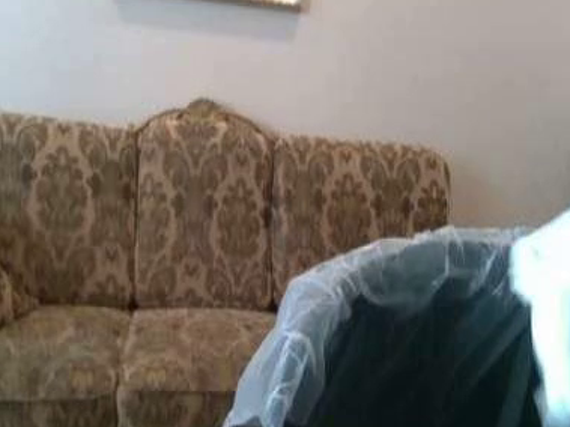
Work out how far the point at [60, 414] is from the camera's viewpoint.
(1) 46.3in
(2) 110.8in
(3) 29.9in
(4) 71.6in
1
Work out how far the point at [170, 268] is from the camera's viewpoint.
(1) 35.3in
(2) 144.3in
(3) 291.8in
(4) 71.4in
4
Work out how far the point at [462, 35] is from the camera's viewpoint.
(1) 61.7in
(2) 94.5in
2
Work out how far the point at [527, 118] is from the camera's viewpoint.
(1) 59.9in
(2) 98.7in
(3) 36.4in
2
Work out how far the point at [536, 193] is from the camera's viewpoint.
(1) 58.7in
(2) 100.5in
2
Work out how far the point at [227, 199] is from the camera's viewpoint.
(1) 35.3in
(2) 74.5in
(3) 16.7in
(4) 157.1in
2
